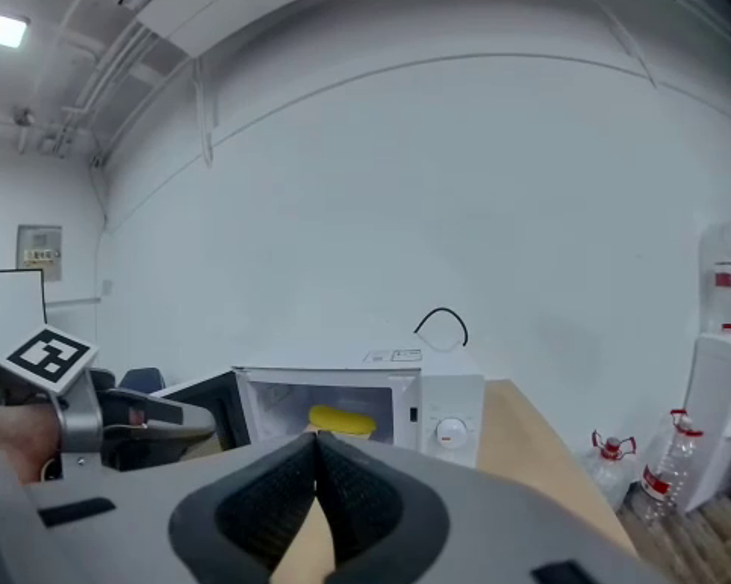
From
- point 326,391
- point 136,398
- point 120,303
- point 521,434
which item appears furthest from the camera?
point 120,303

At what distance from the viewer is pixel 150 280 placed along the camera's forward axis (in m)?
1.12

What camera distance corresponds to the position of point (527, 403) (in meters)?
0.55

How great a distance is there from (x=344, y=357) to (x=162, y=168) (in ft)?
5.91

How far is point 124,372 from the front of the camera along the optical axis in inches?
48.57

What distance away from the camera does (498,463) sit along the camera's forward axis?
0.34 metres

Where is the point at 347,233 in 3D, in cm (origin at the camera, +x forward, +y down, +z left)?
(86.0, -22.1, 6.5)

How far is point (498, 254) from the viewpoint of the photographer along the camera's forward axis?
75.9 centimetres

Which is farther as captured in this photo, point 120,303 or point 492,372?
point 120,303

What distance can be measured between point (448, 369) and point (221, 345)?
3.643 ft

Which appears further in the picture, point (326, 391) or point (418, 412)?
point (326, 391)

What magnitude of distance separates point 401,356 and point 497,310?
574 millimetres

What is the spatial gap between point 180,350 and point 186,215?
812 millimetres

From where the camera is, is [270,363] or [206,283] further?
[206,283]

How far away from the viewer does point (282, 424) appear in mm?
446

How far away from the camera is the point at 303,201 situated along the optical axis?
89.6cm

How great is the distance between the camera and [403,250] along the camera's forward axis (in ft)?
2.69

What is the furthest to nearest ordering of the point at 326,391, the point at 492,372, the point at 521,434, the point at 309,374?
the point at 492,372 → the point at 326,391 → the point at 521,434 → the point at 309,374

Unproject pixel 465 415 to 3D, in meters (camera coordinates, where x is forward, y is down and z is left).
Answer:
(0.253, 0.147, -0.128)

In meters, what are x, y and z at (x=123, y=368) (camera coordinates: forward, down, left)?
(1.245, 0.632, 2.097)

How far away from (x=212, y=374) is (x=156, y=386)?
1.18m

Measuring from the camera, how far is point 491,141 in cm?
75.4

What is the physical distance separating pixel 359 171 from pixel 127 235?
184.4 cm
